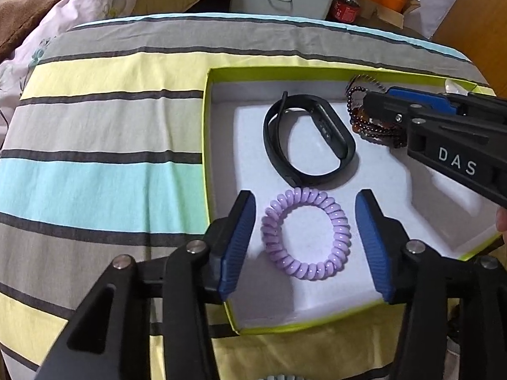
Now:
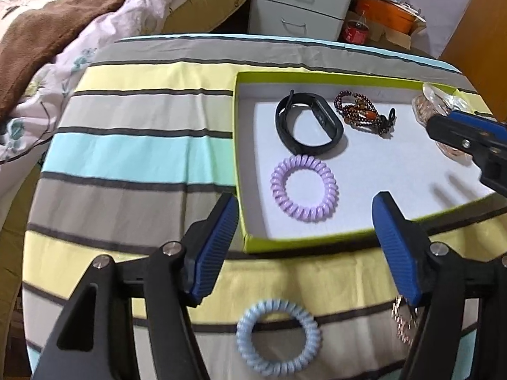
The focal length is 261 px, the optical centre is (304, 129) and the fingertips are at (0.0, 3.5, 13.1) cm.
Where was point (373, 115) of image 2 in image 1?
[389, 124]
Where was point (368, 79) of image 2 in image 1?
[378, 73]
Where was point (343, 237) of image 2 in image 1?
[363, 307]
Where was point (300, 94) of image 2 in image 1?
[296, 96]
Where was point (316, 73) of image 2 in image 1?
[314, 66]
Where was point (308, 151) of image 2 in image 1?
[310, 182]
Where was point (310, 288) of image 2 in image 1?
[320, 358]
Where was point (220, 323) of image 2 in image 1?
out of view
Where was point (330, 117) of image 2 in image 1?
[338, 130]
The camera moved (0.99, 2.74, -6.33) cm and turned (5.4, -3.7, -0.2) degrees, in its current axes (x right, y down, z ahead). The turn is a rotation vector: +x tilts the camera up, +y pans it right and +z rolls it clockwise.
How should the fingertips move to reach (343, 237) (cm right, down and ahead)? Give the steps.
Same point in image 1: (363, 307)
Lens distortion: too large to triangulate
Depth by eye: about 15.9 cm
Right of the camera: about 2.6 cm
Down from the camera: about 7.1 cm
From the fingertips = (right, down, depth) - fingertips = (2.6, 7.1, 15.9) - (0.0, 3.5, 13.1) = (2.6, 3.6, 2.8) cm
Is that point where the fingertips would close? no
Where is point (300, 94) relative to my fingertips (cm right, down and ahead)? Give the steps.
Same point in image 1: (296, 96)
Lens distortion: small
Without the rotation = (296, 96) rotated by (-5.4, 3.7, 0.2) degrees = (313, 121)
Disparity in y = 121 - 94 = 27 px
Pixels from centre = 121 - 129 = -8 px
Depth = (focal length * move down - pixels from centre * move ahead) / disparity = (261 * 2.74 - (-8) * (-6.33)) / 27 = (715.14 - 50.64) / 27 = 664.5 / 27 = 24.6 cm
Right of the camera = (x - centre x) * depth / focal length = (300 - 304) * 24.6 / 261 = -0.4 cm
Down from the camera = (y - centre y) * depth / focal length = (94 - 129) * 24.6 / 261 = -3.3 cm
From the fingertips = (right, down, depth) - fingertips = (-0.4, -3.3, 24.6) - (0.0, 3.5, 13.1) = (-0.4, -6.8, 11.5) cm
Is that point where the fingertips would close? no
